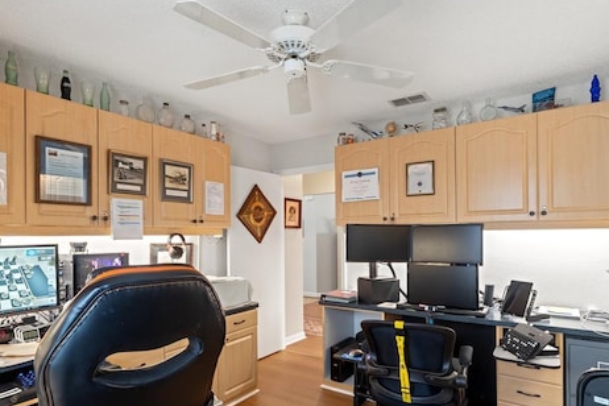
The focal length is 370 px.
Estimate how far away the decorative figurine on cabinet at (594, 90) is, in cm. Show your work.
Endpoints: (595, 74), (595, 102)
Actual size: about 19.1 cm
Apparent size = 102 - 74 = 28 px
Distance = focal length * actual size / apparent size = 370 * 19.1 / 28 = 252.4 cm
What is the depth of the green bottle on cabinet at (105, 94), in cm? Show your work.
Endpoints: (105, 81), (105, 110)
Actual size: about 20.0 cm
Apparent size = 110 - 81 = 29 px
Distance = focal length * actual size / apparent size = 370 * 20.0 / 29 = 255.2 cm
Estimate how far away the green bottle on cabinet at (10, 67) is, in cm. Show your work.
Endpoints: (11, 50), (11, 84)
Actual size: about 19.5 cm
Apparent size = 84 - 50 = 34 px
Distance = focal length * actual size / apparent size = 370 * 19.5 / 34 = 212.2 cm
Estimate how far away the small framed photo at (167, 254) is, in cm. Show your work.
Endpoints: (149, 253), (193, 253)
Actual size: about 37.3 cm
Apparent size = 193 - 149 = 44 px
Distance = focal length * actual size / apparent size = 370 * 37.3 / 44 = 313.7 cm
